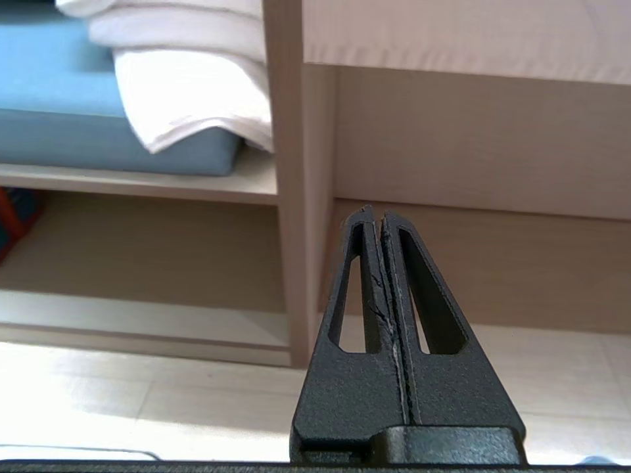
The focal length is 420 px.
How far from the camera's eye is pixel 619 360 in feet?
2.69

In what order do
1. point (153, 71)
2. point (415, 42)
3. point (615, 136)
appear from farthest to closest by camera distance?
point (615, 136), point (153, 71), point (415, 42)

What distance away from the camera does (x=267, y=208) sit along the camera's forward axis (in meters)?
1.04

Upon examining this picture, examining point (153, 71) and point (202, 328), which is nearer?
point (153, 71)

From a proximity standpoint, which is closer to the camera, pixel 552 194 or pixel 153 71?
pixel 153 71

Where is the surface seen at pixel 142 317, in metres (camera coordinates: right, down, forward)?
(-0.326, 0.155, 0.838)

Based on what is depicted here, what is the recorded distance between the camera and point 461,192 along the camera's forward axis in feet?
3.69

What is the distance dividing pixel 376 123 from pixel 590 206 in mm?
632

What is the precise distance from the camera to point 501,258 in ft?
3.35

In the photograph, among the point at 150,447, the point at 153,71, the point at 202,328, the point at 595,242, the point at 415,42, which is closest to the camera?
the point at 415,42

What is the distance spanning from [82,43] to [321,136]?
0.37 meters

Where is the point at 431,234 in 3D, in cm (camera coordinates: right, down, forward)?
(30.2, -0.6, 108.1)

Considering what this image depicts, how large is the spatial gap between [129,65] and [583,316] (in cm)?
97.7

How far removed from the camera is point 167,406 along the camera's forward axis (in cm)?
78.4

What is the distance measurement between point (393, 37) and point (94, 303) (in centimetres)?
75.9

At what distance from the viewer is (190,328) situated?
0.82 meters

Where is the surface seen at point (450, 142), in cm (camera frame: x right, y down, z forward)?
(33.5, -23.2, 102.6)

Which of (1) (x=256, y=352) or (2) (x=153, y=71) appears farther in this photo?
(1) (x=256, y=352)

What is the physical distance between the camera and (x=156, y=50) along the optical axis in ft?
1.86

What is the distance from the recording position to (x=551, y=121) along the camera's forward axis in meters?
0.95

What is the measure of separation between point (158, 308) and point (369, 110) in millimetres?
634

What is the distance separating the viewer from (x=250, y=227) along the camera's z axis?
1.00m

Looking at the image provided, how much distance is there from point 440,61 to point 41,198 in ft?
3.34
